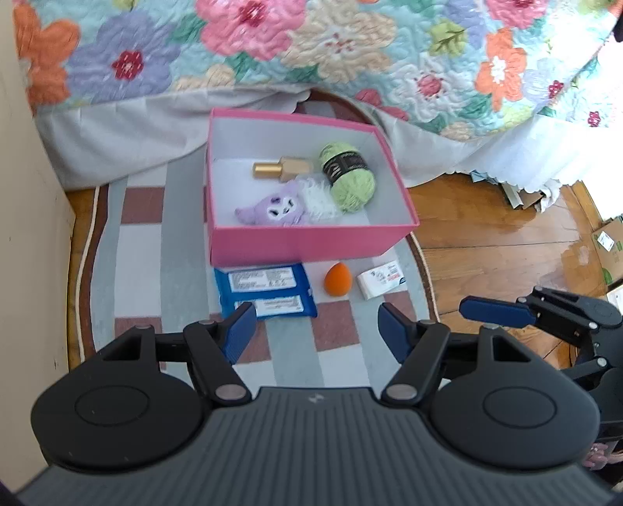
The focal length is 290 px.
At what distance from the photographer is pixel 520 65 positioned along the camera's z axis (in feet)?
1.253

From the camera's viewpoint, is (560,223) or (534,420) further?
(560,223)

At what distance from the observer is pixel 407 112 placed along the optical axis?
18.01 inches

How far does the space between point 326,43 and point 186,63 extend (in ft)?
0.679

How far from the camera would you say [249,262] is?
1.285 feet

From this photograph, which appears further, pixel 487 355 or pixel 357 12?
pixel 357 12

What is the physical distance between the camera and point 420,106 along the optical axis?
1.440ft

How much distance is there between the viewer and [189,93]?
1.245 ft

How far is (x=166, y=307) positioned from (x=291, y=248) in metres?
0.185

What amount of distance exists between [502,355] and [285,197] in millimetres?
393

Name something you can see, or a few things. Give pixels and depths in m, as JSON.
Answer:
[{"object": "pink box", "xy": [312, 241], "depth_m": 0.379}]

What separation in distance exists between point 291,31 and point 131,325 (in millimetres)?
451

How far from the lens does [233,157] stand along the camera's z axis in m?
0.479

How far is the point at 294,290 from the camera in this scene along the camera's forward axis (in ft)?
1.309

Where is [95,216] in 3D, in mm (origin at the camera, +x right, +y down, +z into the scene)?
(-333, -44, 349)

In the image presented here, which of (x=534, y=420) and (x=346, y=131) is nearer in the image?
(x=534, y=420)

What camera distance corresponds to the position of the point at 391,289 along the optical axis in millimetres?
480

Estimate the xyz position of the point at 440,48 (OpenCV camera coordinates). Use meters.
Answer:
(0.186, -0.292, 0.332)
